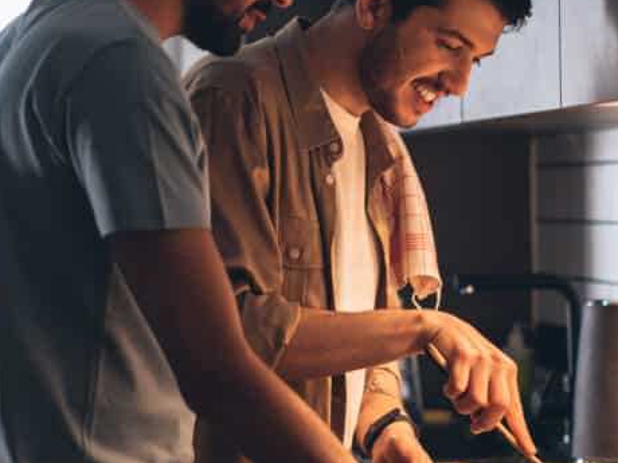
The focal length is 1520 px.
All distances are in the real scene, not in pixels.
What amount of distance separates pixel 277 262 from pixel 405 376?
4.04 feet

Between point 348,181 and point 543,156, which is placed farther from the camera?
point 543,156

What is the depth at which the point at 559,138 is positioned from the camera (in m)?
3.04

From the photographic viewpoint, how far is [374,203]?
82.6 inches

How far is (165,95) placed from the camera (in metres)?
1.26

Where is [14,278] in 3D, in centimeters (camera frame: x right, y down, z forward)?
(-26, 4, 131)

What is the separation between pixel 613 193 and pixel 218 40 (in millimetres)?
1439

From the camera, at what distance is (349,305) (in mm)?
2042

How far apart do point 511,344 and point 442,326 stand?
1.22m

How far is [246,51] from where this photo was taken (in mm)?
2021

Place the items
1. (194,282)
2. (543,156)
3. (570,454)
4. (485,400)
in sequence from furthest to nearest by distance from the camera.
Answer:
1. (543,156)
2. (570,454)
3. (485,400)
4. (194,282)

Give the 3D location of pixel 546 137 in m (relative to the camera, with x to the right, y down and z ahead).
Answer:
(0.48, -0.19, 3.11)

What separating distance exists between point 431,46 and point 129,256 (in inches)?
31.3

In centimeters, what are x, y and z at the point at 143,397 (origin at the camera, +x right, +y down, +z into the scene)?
(-15, 15, 133)

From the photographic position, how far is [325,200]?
1990 millimetres

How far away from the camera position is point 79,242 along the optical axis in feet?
4.28

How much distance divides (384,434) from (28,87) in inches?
36.2

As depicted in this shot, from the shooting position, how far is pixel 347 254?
2.06 metres

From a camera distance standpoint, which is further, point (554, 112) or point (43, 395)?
point (554, 112)

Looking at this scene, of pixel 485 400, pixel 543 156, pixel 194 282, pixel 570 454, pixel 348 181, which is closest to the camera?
pixel 194 282

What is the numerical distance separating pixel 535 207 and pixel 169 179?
2.02m

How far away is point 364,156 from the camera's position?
2.09 m
